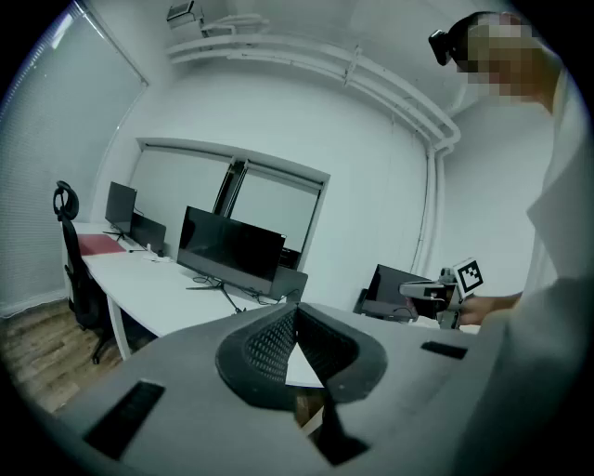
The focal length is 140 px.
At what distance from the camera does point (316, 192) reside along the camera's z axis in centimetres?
122.8

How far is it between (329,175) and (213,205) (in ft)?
3.335

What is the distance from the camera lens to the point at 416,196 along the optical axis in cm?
115.1

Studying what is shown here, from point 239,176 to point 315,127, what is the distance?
0.797 meters

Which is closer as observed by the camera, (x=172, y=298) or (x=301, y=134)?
(x=172, y=298)

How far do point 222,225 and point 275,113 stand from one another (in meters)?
1.084

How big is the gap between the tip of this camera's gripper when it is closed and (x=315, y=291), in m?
1.005

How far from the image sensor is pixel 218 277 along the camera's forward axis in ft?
2.399

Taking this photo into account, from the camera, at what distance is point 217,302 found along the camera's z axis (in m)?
0.673

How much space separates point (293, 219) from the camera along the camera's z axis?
1.212m

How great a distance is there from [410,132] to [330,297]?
2.028 metres

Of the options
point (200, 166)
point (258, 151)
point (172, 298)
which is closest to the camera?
point (172, 298)

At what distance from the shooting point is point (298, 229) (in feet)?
3.994

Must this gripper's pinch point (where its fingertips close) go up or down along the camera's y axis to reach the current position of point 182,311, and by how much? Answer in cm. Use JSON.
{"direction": "down", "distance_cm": 28.6}

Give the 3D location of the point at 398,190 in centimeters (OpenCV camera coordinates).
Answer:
(97.2, -44.1, 112.2)

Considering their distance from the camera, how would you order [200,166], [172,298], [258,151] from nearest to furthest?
[172,298]
[258,151]
[200,166]

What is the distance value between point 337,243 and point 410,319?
1045mm

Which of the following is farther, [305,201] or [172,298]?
[305,201]

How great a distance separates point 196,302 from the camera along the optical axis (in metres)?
0.594

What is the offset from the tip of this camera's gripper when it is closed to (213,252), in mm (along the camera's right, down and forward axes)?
(-475, 36, 609)

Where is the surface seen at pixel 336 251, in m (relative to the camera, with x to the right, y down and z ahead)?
(0.310, 0.115, 1.049)

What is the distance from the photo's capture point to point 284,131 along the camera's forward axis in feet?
3.290

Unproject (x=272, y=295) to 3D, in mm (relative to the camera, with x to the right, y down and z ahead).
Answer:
(-166, 412, 934)

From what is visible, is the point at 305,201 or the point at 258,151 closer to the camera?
the point at 258,151

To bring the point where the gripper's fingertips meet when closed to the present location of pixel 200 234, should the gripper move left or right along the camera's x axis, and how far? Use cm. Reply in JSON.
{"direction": "left", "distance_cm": 55.6}

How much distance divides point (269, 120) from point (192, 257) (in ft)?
4.010

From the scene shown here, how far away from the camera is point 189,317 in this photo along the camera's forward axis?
0.475m
